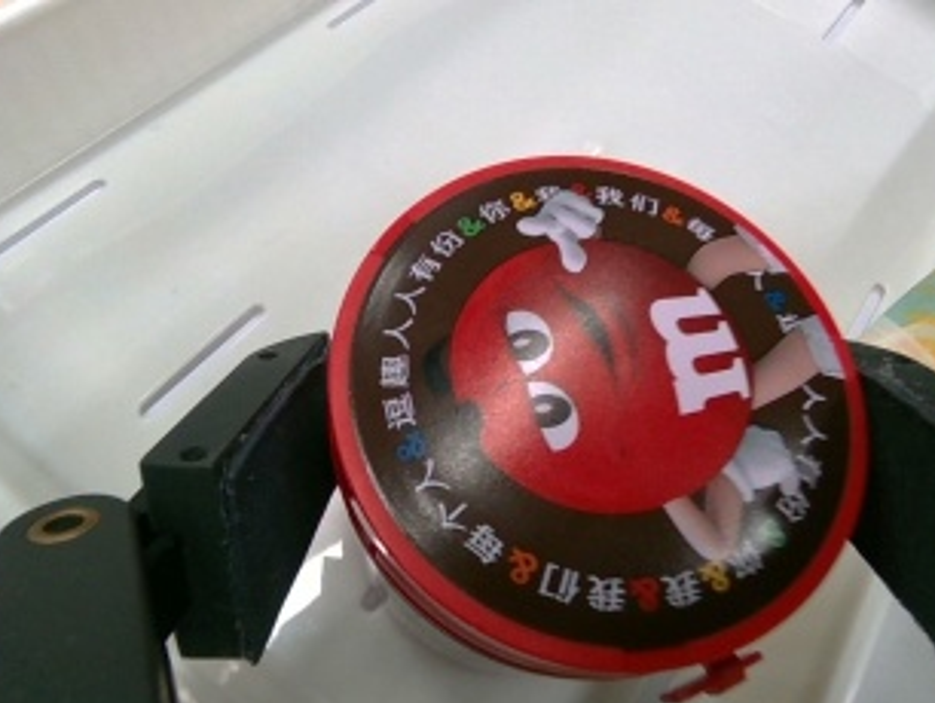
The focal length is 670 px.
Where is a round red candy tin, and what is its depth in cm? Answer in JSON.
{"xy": [597, 414], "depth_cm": 7.3}
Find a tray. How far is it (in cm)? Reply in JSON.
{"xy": [87, 184], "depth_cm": 16.7}
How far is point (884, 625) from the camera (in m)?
0.148
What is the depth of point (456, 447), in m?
0.070
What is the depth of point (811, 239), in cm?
19.0
